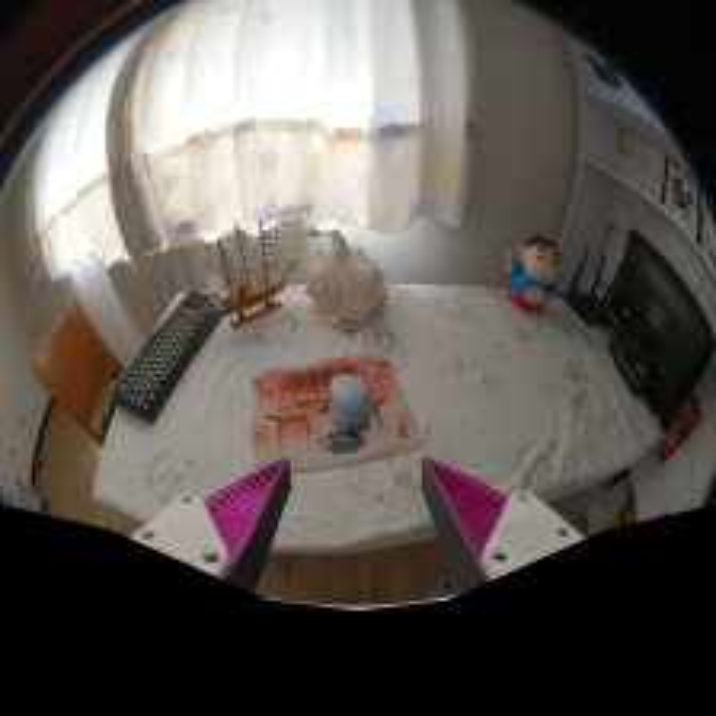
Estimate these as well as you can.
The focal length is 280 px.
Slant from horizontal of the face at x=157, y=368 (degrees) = 6
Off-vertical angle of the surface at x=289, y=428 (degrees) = 90
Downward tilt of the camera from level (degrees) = 47
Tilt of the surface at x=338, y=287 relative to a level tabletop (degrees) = 69
